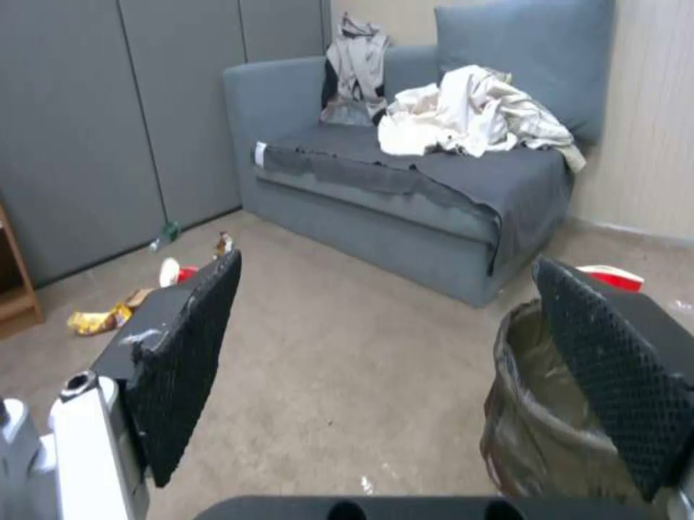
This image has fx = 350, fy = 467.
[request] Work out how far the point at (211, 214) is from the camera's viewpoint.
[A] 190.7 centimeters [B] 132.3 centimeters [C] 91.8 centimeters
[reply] [A]
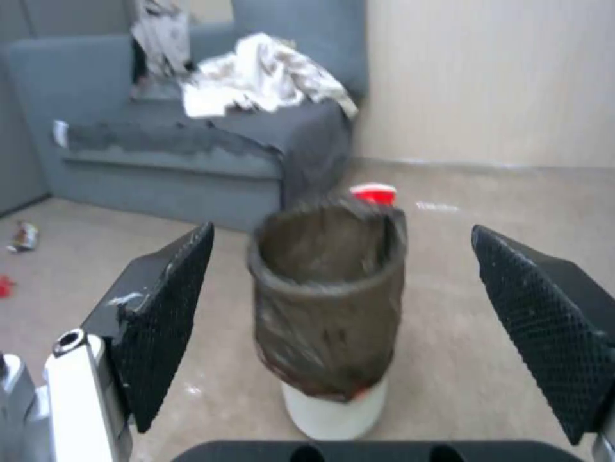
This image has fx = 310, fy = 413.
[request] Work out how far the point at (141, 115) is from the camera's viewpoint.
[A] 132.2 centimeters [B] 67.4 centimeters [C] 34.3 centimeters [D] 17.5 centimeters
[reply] [A]
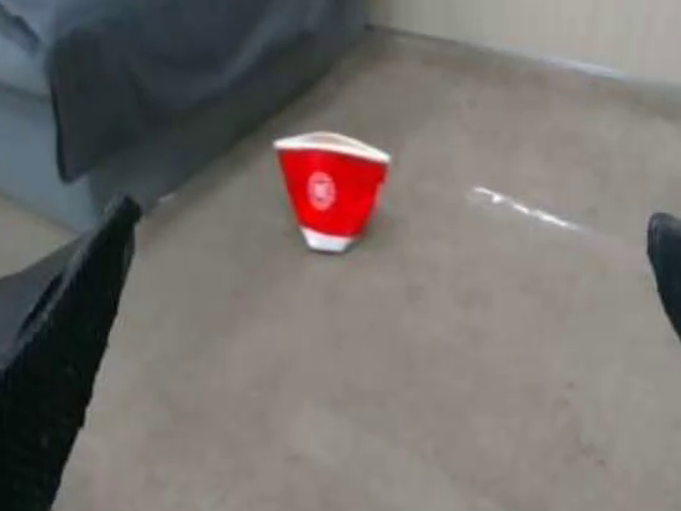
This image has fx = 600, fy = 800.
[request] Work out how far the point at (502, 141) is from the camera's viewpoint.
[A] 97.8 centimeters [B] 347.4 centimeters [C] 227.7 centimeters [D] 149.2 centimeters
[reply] [A]
